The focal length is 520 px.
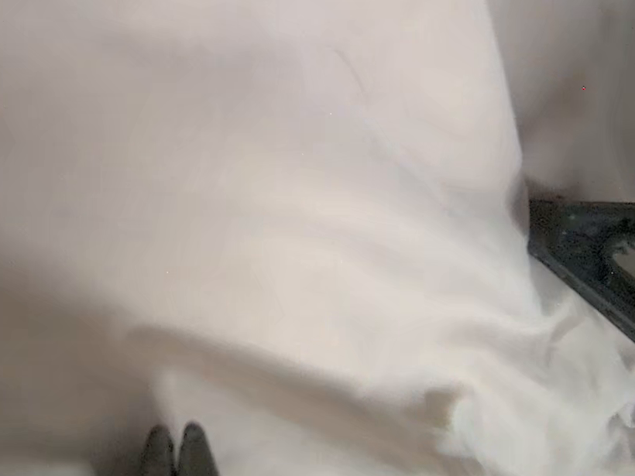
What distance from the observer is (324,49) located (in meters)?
0.105

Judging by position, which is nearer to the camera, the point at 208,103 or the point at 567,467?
the point at 208,103

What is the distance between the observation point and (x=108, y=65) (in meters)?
0.074

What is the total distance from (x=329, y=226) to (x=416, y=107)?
37 millimetres

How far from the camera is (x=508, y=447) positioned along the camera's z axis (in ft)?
0.688

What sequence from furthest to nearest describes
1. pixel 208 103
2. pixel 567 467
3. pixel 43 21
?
pixel 567 467 > pixel 208 103 > pixel 43 21

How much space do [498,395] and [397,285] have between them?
0.075 metres

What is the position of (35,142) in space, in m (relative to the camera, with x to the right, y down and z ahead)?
(-0.043, -0.013, 0.071)

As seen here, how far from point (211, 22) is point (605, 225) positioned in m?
0.129

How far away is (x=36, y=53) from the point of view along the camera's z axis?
0.067 metres

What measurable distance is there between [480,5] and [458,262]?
0.061 metres

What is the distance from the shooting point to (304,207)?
10.8 cm

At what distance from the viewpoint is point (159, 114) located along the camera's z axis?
0.082 metres

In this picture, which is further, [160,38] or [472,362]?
[472,362]

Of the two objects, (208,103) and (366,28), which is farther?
(366,28)

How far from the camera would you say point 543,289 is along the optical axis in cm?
19.4

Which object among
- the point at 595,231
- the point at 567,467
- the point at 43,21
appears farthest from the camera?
the point at 567,467

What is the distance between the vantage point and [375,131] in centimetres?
12.0

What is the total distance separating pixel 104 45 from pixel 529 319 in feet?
0.522

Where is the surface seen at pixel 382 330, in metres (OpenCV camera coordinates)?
(0.013, 0.020, 0.140)

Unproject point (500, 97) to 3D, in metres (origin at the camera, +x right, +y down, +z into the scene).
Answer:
(0.047, -0.036, 0.155)

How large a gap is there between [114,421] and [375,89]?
8.2 cm

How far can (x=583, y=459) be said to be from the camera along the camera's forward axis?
0.258m
